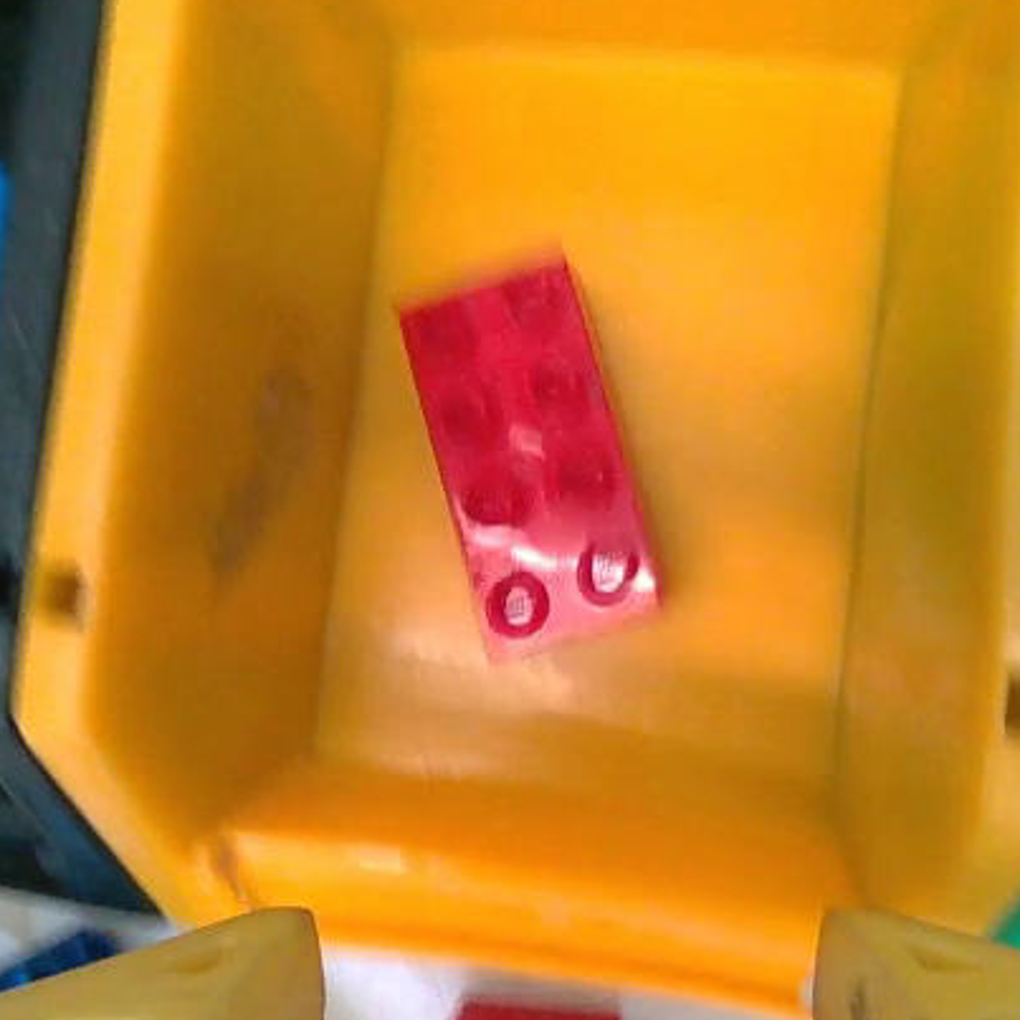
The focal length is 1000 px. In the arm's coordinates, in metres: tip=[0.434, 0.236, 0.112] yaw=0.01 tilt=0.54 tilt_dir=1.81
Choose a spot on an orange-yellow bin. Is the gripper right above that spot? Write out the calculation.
Orange-yellow bin: pixel (942, 472)
Going straight down, the gripper lands at: (620, 832)
Offset right in the picture ≈ 0.045 m
Offset up in the picture ≈ 0.053 m
Picture right, in the arm's axes = (cos(yaw), sin(yaw)) = (cos(0.01), sin(0.01)) = (1.000, 0.010)
Picture up, in the arm's axes = (-sin(yaw), cos(yaw)) = (-0.010, 1.000)
Move = offset right × picture right + offset up × picture up = 0.045 × (1.000, 0.010) + 0.053 × (-0.010, 1.000) = (0.044, 0.053) m
Target = tip + move = (0.434, 0.236) + (0.044, 0.053) = (0.478, 0.289) m
Distance to move = √(0.044² + 0.053²) = 0.069 m
Lined up (within 0.02 m)? 0.069 ≥ 0.02, so no
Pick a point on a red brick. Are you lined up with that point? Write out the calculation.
Red brick: pixel (527, 459)
Going straight down, the gripper lands at: (620, 832)
Offset right in the picture ≈ -0.016 m
Offset up in the picture ≈ 0.062 m
Picture right, in the arm's axes = (cos(yaw), sin(yaw)) = (cos(0.01), sin(0.01)) = (1.000, 0.010)
Picture up, in the arm's axes = (-sin(yaw), cos(yaw)) = (-0.010, 1.000)
Move = offset right × picture right + offset up × picture up = -0.016 × (1.000, 0.010) + 0.062 × (-0.010, 1.000) = (-0.017, 0.062) m
Target = tip + move = (0.434, 0.236) + (-0.017, 0.062) = (0.417, 0.298) m
Distance to move = √((-0.017)² + 0.062²) = 0.064 m
Lined up (within 0.02 m)? 0.064 ≥ 0.02, so no
